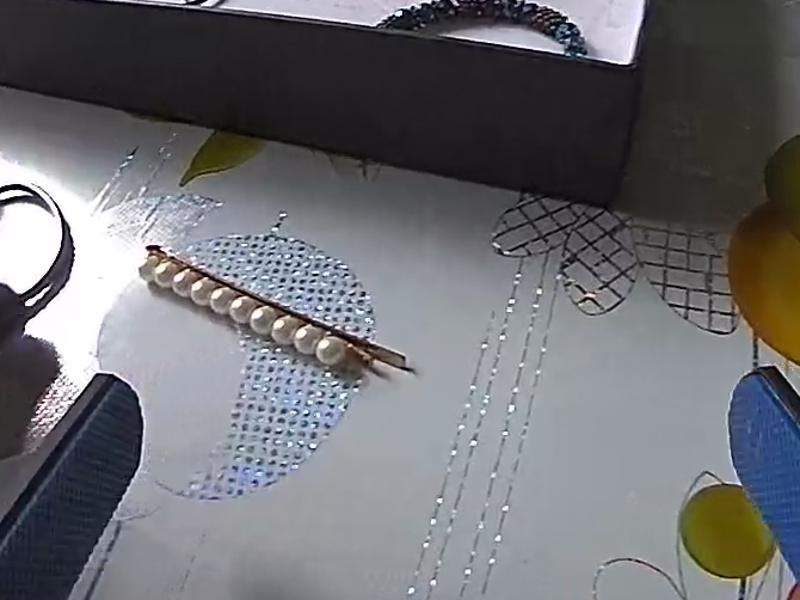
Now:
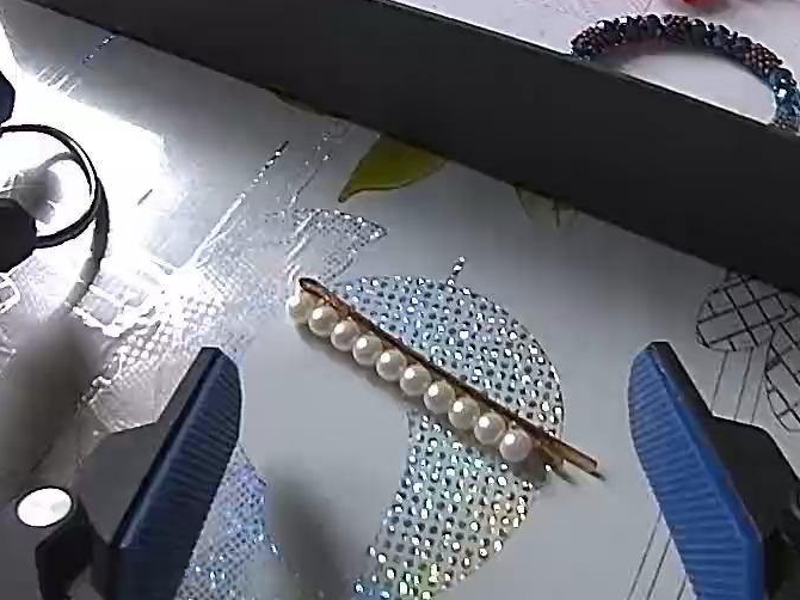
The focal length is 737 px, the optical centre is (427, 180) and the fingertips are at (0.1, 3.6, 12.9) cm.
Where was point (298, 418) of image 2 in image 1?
[150, 354]
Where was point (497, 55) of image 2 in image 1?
[306, 40]
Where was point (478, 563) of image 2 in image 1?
[308, 453]
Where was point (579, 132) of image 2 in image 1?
[375, 98]
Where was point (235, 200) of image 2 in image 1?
[95, 197]
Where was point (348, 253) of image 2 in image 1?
[188, 224]
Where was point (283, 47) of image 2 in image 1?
[133, 70]
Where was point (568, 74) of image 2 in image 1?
[360, 41]
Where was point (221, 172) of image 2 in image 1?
[83, 179]
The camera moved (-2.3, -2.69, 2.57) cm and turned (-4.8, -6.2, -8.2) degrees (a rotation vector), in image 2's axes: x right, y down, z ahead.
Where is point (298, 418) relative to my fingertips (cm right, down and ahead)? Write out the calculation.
Match in image 1: (150, 354)
Lens distortion: noticeable, but triangulation still works here
Without the rotation = (150, 354) rotated by (4.8, 6.2, 8.2) degrees = (224, 252)
Shift in y = 252 - 418 = -166 px
Pixels from centre = 252 - 180 = 72 px
Depth = (focal length · move down - pixels from centre · move ahead) / shift = (737 · (-2.69) - 72 · 2.57) / (-166) = (-1982.53 - 185.04) / (-166) = -2167.57 / (-166) = 13.1 cm
Right of the camera ≈ -2.4 cm
Down from the camera ≈ 4.4 cm
Offset = (right, down, depth) - fingertips = (-2.4, 4.4, 13.1) - (0.1, 3.6, 12.9) = (-2.5, 0.8, 0.2) cm
Between the fingers? maybe
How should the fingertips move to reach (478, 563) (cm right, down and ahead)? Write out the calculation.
Match in image 1: (308, 453)
Lens distortion: too large to triangulate
Depth by eye ≈ 11.3 cm
Right of the camera ≈ 0.9 cm
Down from the camera ≈ 6.5 cm
Offset = (right, down, depth) - fingertips = (0.9, 6.5, 11.3) - (0.1, 3.6, 12.9) = (0.8, 2.9, -1.6) cm
Between the fingers? no
